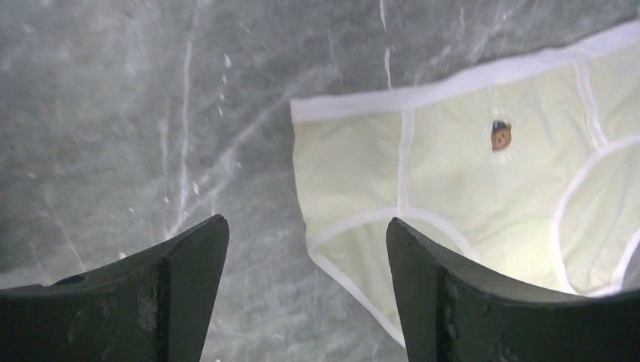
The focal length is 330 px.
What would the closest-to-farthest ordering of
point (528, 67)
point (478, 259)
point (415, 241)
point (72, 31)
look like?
point (415, 241)
point (72, 31)
point (528, 67)
point (478, 259)

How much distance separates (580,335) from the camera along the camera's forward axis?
0.044 m

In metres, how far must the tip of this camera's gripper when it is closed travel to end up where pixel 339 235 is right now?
0.087

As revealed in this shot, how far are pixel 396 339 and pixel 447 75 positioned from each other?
0.199m

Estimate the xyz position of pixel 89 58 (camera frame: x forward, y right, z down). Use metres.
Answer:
(0.188, -0.134, -0.073)

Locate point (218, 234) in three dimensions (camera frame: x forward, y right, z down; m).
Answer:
(0.135, -0.042, 0.021)

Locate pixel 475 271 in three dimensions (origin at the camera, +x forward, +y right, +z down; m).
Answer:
(0.084, 0.041, 0.023)

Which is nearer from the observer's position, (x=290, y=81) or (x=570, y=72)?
(x=290, y=81)

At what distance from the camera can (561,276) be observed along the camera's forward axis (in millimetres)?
265

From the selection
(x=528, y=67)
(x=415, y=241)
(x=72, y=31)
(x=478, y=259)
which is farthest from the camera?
(x=478, y=259)

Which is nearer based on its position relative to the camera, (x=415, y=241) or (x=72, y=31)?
(x=415, y=241)

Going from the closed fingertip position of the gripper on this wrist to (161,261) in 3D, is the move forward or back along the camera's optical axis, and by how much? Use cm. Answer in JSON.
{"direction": "back", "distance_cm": 6.0}

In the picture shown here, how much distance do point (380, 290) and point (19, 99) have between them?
262 millimetres

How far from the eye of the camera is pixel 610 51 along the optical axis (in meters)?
0.231

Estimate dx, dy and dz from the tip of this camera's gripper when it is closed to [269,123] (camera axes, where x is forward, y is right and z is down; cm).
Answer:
(6.0, -2.6, -5.6)

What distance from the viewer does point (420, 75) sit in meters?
0.216

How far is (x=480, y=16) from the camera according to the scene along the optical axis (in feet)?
0.701

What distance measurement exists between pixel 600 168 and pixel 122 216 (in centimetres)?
34.8

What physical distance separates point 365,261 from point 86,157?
0.641 feet

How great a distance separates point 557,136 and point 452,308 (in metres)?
0.227

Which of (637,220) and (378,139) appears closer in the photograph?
(378,139)

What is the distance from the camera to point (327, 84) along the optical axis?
20.9 centimetres

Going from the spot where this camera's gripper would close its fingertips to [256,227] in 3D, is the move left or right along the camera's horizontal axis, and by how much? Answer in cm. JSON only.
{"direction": "left", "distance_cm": 3.7}

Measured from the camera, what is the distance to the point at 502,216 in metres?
0.245

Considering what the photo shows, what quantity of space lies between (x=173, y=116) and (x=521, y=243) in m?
0.268

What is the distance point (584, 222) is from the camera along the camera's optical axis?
0.844ft

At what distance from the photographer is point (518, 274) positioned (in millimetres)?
257
